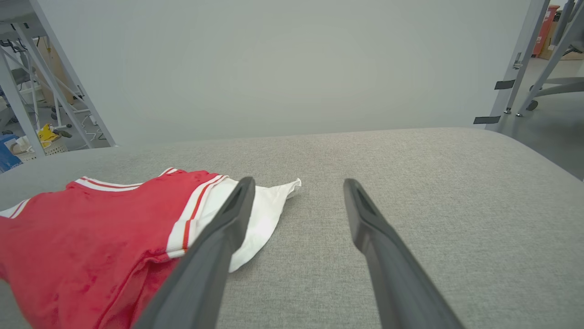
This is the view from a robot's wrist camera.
**What depth would a depth sensor at the camera report for the surface at 317,146?
[a] 580 mm
[b] 385 mm
[c] 255 mm**
[b]

**The surface at 486,131 vs the surface at 409,113, which is nearer the lens?
[a] the surface at 409,113
[b] the surface at 486,131**
[b]

**checking depth order, the surface at 395,75 or the surface at 492,200 nearer the camera?
[a] the surface at 395,75
[b] the surface at 492,200**
[b]

**What's the distance from my viewpoint to the surface at 444,130?
[a] 640 mm
[b] 420 mm
[c] 275 mm**
[b]

**depth of the surface at 516,215
[a] 105 mm
[b] 225 mm
[c] 153 mm**
[b]

**If you stretched a string from the surface at 486,131 straight to the surface at 395,75, how long would it be?
[a] 850 mm
[b] 1607 mm
[c] 449 mm
[d] 238 mm**
[d]

